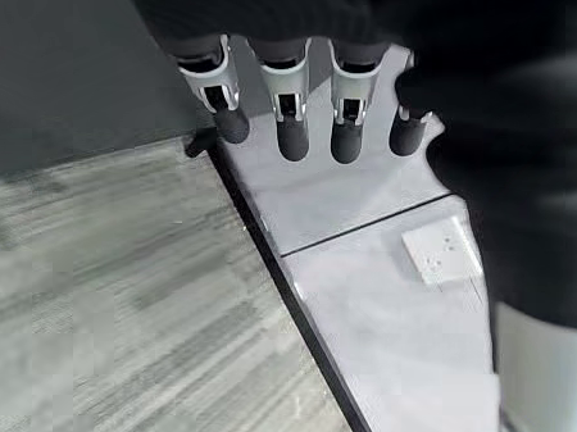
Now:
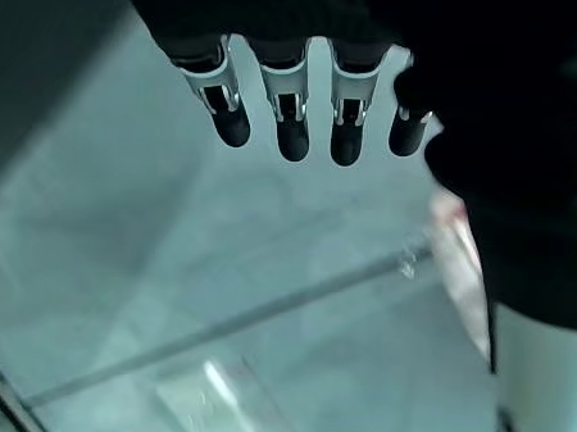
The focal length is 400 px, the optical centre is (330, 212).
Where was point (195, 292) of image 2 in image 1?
hidden
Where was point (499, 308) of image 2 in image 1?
on the gripper
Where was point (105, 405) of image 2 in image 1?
[352, 252]
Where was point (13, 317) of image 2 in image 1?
[299, 182]
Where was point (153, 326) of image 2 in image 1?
[409, 185]
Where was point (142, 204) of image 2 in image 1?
hidden
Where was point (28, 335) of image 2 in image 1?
[307, 196]
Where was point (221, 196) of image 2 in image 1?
hidden
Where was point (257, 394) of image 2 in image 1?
hidden
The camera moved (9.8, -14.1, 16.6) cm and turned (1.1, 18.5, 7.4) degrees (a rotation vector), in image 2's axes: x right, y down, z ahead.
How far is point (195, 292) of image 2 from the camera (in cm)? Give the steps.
Same point in image 1: hidden, so can't triangulate
Estimated depth ≈ 36.2 cm
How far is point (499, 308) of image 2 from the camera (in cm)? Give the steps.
Same point in image 1: it moves with the camera, so can't triangulate
Estimated depth ≈ 8.1 cm
